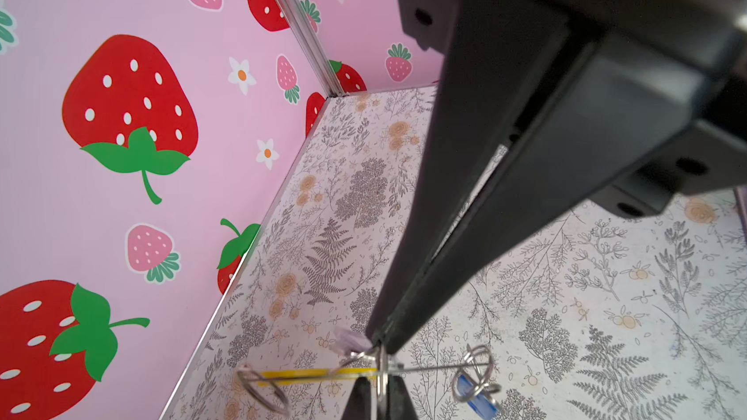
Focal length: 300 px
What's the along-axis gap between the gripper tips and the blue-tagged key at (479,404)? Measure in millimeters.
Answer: The blue-tagged key at (479,404): 151 mm.
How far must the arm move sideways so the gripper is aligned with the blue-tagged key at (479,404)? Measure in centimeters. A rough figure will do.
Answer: For the blue-tagged key at (479,404): 12 cm right.
